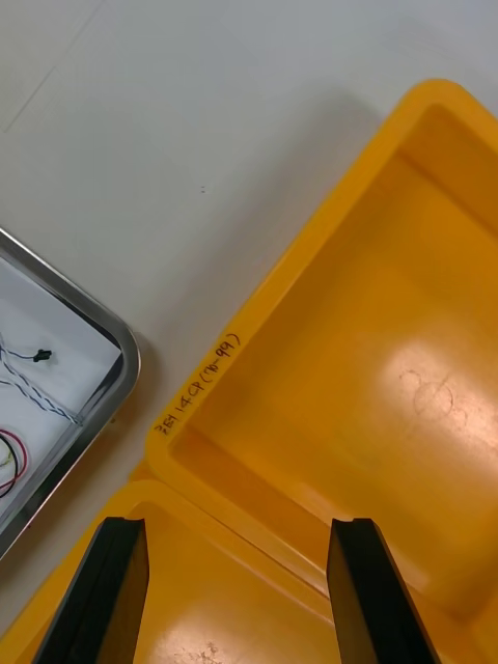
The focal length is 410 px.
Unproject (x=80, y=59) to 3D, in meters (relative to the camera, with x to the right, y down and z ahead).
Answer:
(-0.118, -0.201, 0.298)

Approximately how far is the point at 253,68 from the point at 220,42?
3.1 cm

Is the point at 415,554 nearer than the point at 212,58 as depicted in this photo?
No

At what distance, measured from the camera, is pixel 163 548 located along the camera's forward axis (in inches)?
13.02

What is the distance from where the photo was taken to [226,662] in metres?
0.341

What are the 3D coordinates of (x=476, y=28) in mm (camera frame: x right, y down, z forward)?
(180, -231, 309)

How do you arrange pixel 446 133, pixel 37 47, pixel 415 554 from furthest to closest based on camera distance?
pixel 415 554, pixel 37 47, pixel 446 133

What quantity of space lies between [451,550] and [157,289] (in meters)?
0.328

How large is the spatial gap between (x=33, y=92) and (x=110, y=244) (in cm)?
12.3

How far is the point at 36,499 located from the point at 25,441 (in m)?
0.046

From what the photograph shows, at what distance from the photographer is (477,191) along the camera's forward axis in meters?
0.296

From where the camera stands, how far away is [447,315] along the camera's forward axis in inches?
12.85

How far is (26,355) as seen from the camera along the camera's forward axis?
0.311 metres

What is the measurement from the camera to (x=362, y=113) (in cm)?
31.1

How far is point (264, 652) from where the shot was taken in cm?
34.2

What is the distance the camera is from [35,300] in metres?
0.308

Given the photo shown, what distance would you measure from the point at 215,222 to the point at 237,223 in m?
0.017

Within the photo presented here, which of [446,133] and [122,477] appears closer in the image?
[446,133]

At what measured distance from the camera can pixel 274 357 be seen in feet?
1.060

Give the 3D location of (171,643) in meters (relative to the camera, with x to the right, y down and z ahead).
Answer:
(-0.057, 0.261, 0.338)

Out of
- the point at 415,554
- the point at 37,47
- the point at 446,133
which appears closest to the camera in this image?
the point at 446,133

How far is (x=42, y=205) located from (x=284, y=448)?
0.871 ft

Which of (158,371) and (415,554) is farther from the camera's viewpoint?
(415,554)
